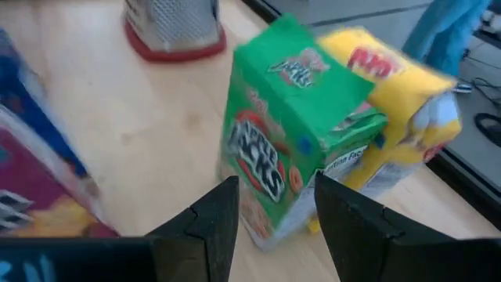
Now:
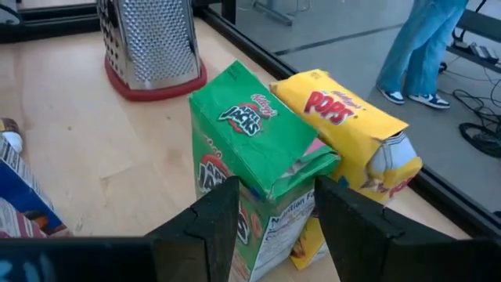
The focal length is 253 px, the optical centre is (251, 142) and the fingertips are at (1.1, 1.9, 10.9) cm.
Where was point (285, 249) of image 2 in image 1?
[310, 213]
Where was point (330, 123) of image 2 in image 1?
[375, 79]
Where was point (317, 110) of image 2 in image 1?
[361, 67]
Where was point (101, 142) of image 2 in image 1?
[121, 100]
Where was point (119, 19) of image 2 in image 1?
out of view
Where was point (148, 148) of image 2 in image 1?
[167, 109]
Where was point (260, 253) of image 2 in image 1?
[291, 211]
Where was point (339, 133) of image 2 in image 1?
[383, 88]
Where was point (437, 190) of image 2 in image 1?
[457, 171]
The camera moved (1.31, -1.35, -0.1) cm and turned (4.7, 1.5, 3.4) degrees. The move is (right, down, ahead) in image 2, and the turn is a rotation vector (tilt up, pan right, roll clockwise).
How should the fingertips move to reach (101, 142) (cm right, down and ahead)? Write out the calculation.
Match in image 1: (121, 100)
Lens distortion: small
With the camera's turn undone = (121, 100) rotated by (-4.7, -1.5, -3.4) degrees = (112, 129)
Shift in y = 129 - 142 = -13 px
Pixels from centre = 129 - 142 = -13 px
Depth = (focal length × move down - pixels from centre × move ahead) / shift = (253 × (-1.35) - (-13) × (-0.1)) / (-13) = (-341.55 - 1.3) / (-13) = -342.85 / (-13) = 26.4 cm
Right of the camera ≈ -15.8 cm
Down from the camera ≈ -0.1 cm
Offset = (right, down, depth) - fingertips = (-15.8, -0.1, 26.4) - (1.1, 1.9, 10.9) = (-16.9, -2.0, 15.5) cm
Between the fingers? no
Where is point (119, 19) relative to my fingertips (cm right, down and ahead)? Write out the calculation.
Match in image 1: out of view, so can't triangulate
Depth by eye ≈ 24.5 cm
Right of the camera ≈ -12.9 cm
Down from the camera ≈ -12.1 cm
Offset = (right, down, depth) - fingertips = (-12.9, -12.1, 24.5) - (1.1, 1.9, 10.9) = (-14.0, -14.0, 13.6) cm
Between the fingers? no
